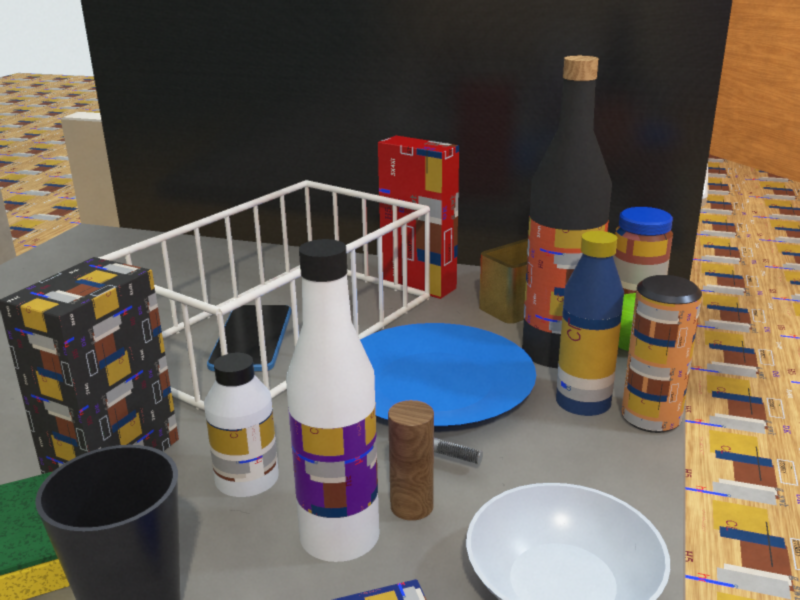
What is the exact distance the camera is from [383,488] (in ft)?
2.152

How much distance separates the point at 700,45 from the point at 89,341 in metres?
0.776

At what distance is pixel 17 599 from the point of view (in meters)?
0.549

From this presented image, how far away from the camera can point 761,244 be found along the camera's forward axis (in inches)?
107.77

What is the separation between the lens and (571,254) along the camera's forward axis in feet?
2.527

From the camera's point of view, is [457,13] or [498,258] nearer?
[498,258]

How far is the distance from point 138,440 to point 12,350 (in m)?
0.124

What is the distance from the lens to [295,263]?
3.561 ft

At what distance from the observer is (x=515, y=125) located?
1081 millimetres

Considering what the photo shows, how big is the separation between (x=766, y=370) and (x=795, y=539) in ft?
2.045

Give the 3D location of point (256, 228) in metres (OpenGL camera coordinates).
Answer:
(-0.173, 0.086, -0.972)

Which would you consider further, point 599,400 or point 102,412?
point 599,400

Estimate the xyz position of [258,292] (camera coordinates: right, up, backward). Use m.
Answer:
(-0.127, 0.007, -0.725)

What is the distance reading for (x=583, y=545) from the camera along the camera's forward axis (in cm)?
58.6

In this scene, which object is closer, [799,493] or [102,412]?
[102,412]

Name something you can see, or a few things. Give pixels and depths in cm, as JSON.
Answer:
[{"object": "box", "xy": [426, 186], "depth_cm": 92.8}, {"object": "bottle", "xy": [563, 210], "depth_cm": 75.4}]

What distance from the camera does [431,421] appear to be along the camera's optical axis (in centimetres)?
59.2

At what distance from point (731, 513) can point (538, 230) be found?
1002mm
